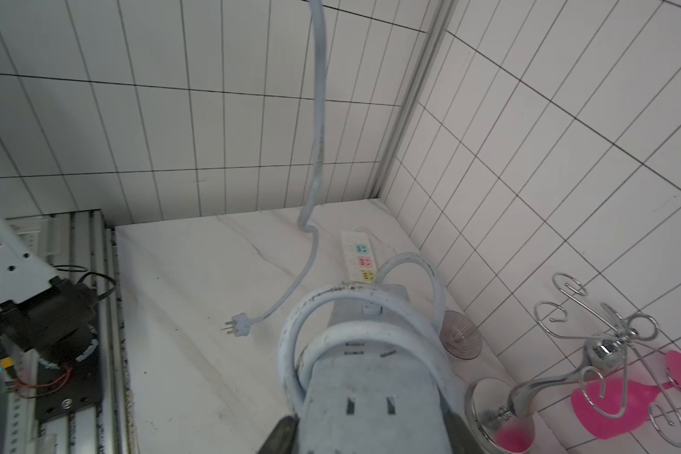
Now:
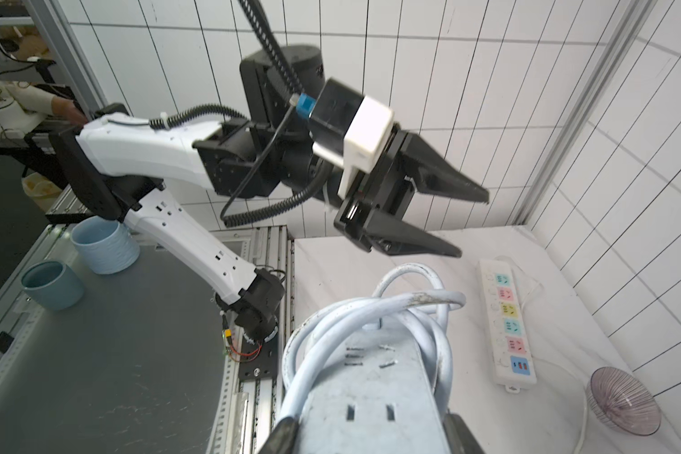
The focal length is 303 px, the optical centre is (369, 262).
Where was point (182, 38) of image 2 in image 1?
out of view
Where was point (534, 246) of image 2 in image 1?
[387, 217]
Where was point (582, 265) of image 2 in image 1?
[424, 230]
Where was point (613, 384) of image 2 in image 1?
[451, 324]
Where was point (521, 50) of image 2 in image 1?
[357, 23]
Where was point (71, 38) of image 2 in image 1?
out of view
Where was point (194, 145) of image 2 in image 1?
moved
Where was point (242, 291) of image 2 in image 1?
[17, 300]
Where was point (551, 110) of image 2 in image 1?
[389, 89]
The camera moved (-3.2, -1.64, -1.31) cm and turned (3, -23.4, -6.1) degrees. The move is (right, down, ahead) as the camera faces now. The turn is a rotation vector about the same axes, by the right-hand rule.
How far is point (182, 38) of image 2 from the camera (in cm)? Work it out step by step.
Same point in image 1: out of view, so can't triangulate
Estimated depth ≈ 51.1 cm
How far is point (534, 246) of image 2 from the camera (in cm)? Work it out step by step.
Same point in image 1: (387, 217)
Lens distortion: small
Without the rotation = (387, 217) rotated by (-3, 23.4, 6.1) degrees = (526, 238)
Shift in x = 526 - 534 = -8 px, too small to triangulate
Estimated depth ≈ 87.9 cm
